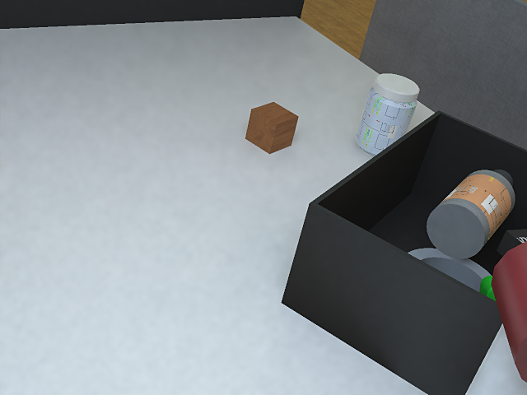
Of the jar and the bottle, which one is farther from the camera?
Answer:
jar
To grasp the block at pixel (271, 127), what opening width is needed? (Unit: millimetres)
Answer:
61
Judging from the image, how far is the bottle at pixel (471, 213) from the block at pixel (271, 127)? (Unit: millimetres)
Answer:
310
